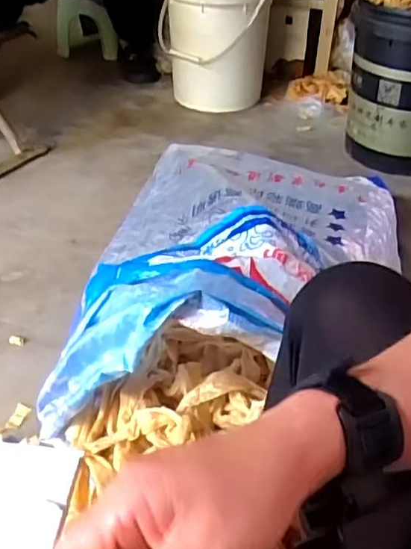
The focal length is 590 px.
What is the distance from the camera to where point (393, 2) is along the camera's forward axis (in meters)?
1.159

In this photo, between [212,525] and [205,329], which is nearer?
[212,525]

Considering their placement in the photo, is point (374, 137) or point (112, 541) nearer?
point (112, 541)

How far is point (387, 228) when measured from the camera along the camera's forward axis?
3.413 feet

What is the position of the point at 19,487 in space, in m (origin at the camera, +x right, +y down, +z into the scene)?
(-0.105, 0.120, 0.348)

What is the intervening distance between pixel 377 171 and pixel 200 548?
1.267 m

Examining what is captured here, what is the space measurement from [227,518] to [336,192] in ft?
2.955

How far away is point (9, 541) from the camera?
0.324 metres

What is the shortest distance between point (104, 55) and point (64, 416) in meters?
1.499

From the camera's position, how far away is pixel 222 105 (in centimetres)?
181.7

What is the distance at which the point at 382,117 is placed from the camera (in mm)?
1297

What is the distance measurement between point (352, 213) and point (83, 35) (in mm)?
1341

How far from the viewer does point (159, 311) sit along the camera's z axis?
1.982 ft

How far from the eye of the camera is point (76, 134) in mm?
1515

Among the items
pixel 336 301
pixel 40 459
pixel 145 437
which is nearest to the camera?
pixel 40 459

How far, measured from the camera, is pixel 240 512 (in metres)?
0.243

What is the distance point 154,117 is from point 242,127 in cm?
24.7

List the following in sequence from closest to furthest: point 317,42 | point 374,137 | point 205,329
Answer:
1. point 205,329
2. point 374,137
3. point 317,42

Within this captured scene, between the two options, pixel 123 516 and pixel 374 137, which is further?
pixel 374 137

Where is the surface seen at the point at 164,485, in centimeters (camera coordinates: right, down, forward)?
(-1.6, 8.3, 24.5)

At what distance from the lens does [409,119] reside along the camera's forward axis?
1.277 m

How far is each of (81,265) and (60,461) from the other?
2.601 ft

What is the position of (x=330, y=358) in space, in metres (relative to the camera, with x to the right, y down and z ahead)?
(0.091, 0.060, 0.439)
